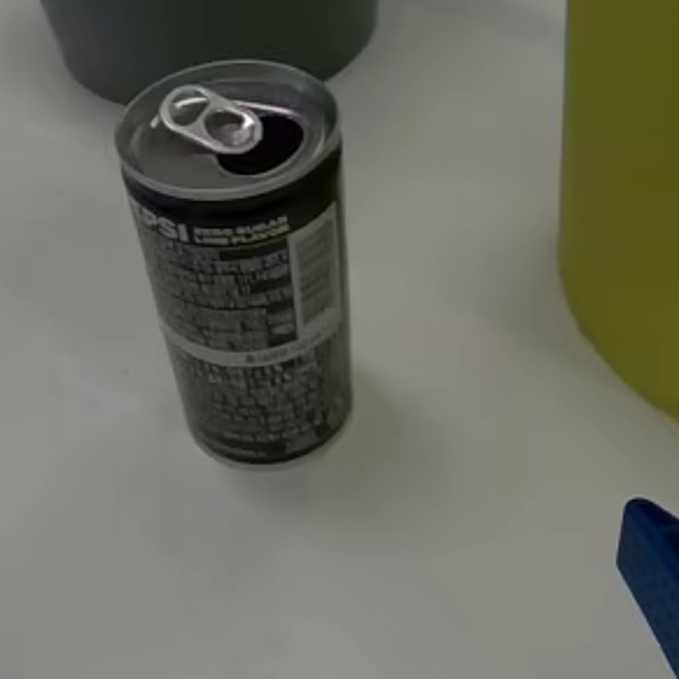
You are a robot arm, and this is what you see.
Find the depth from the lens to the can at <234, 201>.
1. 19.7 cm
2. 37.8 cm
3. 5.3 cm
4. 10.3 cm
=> 1
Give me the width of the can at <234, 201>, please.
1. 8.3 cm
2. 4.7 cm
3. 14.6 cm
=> 2
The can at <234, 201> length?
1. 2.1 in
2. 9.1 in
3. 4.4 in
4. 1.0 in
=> 3
